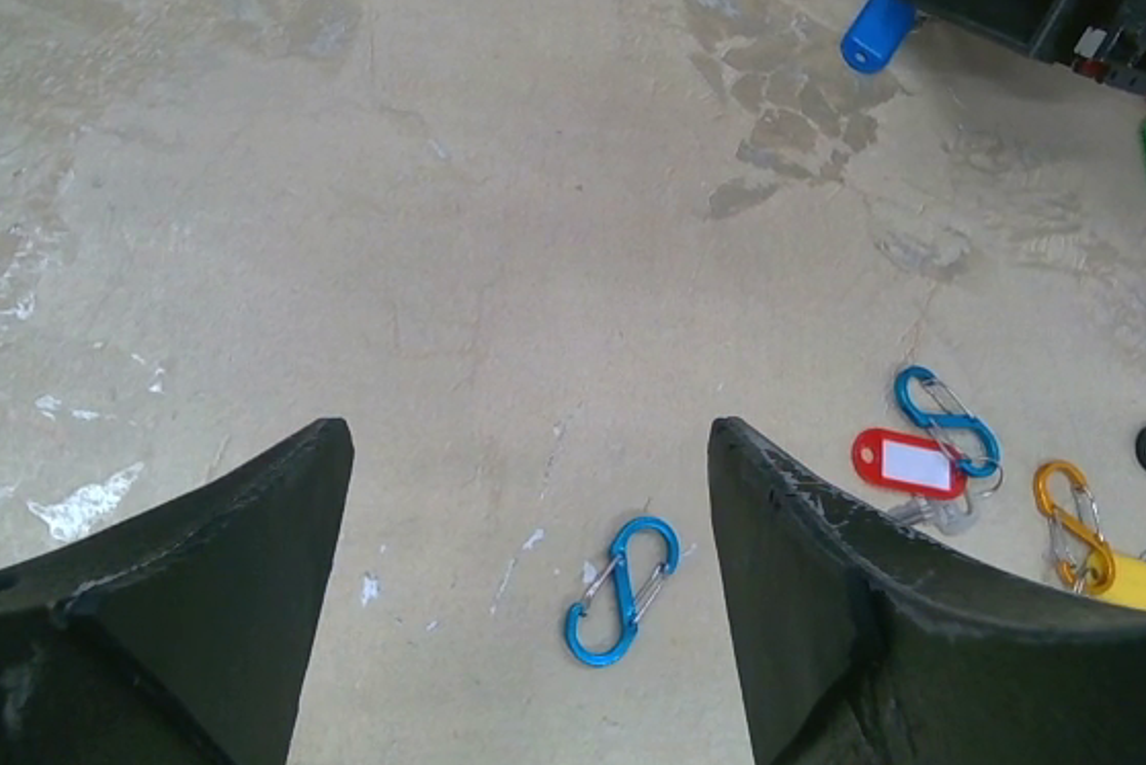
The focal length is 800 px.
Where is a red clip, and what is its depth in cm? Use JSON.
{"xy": [896, 460], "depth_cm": 30.2}
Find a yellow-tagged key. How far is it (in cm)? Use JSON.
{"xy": [1142, 587], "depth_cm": 31.1}
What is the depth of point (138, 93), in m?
0.27
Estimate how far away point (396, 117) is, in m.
0.29
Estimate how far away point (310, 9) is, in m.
0.29
